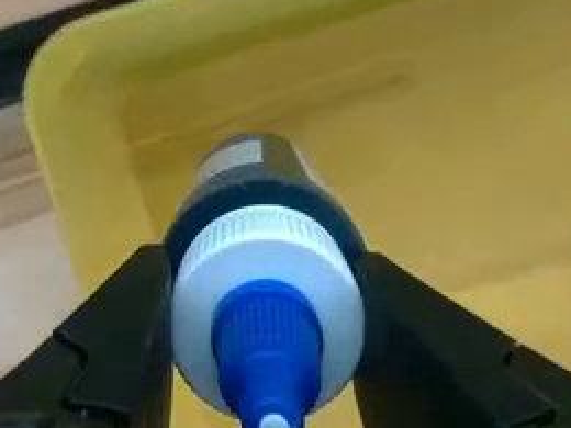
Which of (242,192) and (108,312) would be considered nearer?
(108,312)

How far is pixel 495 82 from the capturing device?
0.221 meters

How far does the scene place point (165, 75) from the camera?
0.698 feet

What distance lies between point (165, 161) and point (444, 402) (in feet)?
0.515

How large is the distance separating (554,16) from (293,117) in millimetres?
85

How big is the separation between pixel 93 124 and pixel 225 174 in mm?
92

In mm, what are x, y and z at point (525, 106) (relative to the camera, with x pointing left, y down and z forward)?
(-72, -33, 223)

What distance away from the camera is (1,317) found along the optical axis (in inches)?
8.71

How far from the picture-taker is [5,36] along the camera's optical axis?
0.196m

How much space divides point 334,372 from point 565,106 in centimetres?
16.0

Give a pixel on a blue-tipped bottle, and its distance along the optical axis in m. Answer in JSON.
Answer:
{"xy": [262, 290], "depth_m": 0.090}

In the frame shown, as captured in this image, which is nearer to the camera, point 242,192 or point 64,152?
point 242,192

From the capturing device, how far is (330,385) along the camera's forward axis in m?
0.095

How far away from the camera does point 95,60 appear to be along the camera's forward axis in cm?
17.2

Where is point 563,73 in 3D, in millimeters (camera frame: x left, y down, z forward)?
(-84, -43, 222)

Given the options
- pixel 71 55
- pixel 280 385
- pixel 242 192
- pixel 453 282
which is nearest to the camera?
pixel 280 385

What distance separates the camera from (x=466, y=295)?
0.228 m

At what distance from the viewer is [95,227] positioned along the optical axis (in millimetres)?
172
